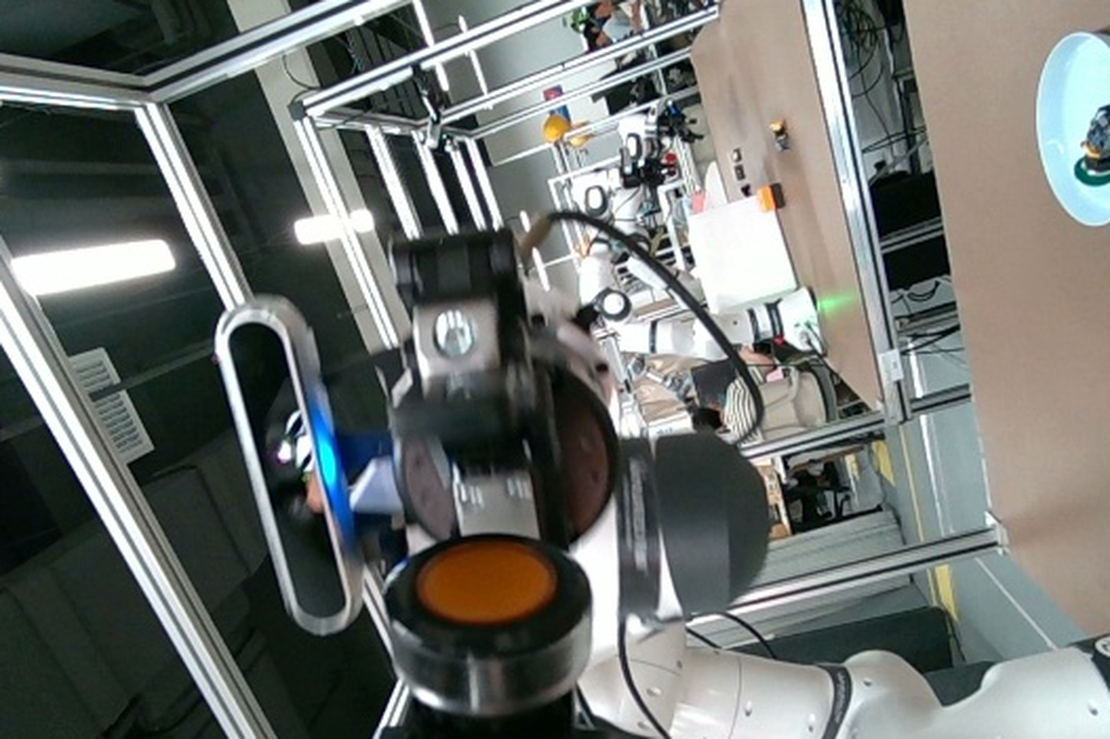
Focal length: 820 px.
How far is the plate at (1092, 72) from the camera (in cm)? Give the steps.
Physical span: about 18.1 cm
Edges: (1096, 34), (1096, 226)
Span in pixels = 226 - 34 = 192 px
Distance = focal length * physical span / span in pixels = 820 * 18.1 / 192 = 77.3 cm
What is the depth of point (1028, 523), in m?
1.335
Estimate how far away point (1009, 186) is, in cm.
105.7
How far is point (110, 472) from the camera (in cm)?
97.7
